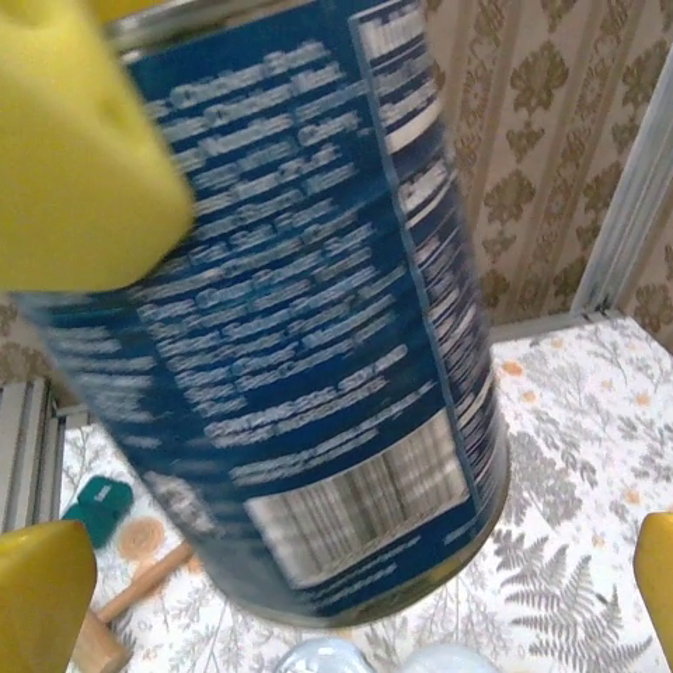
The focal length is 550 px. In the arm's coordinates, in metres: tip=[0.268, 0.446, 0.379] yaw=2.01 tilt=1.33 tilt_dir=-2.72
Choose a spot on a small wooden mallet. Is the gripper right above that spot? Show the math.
Small wooden mallet: pixel (100, 652)
Where the gripper would land: (365, 544)
Offset right in the picture ≈ -0.162 m
Offset up in the picture ≈ 0.107 m (as if seen from straight overhead; perspective puts the point's pixel below the landing spot)
Picture right, in the arm's axes = (cos(yaw), sin(yaw)) = (cos(2.01), sin(2.01)) = (-0.425, 0.905)
Picture up, in the arm's axes = (-sin(yaw), cos(yaw)) = (-0.905, -0.425)
Move = offset right × picture right + offset up × picture up = -0.162 × (-0.425, 0.905) + 0.107 × (-0.905, -0.425) = (-0.028, -0.192) m
Goal = tip + move = (0.268, 0.446) + (-0.028, -0.192) = (0.240, 0.254) m
Distance to move = √((-0.028)² + (-0.192)²) = 0.194 m
Lined up (within 0.02 m)? 0.194 ≥ 0.02, so no
